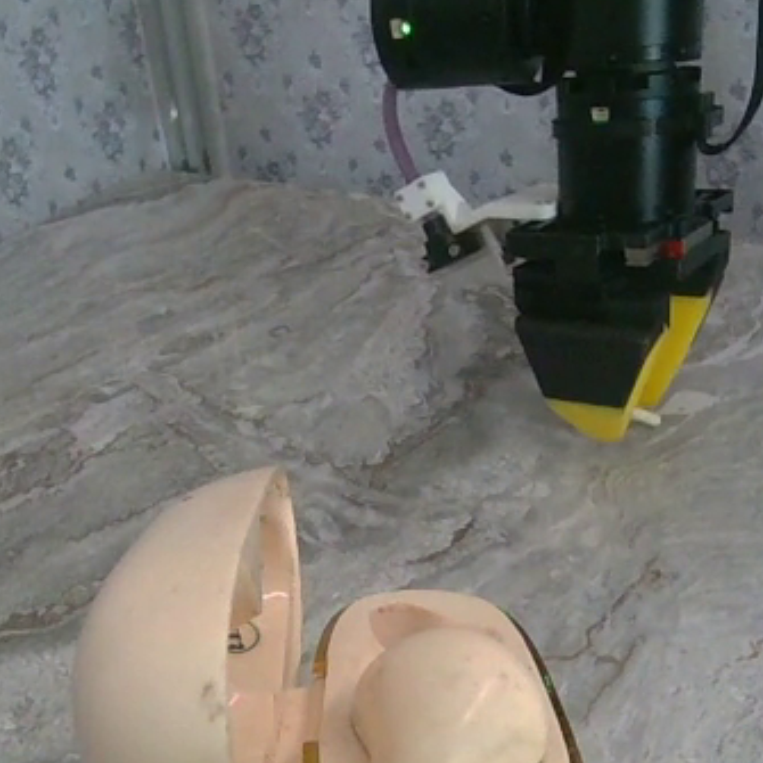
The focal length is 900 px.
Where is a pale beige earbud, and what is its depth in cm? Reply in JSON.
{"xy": [452, 725], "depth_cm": 6.6}
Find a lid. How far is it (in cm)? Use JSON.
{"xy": [190, 707], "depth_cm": 6.2}
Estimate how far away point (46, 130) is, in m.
0.692
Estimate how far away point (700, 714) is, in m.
0.300
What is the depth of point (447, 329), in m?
0.520
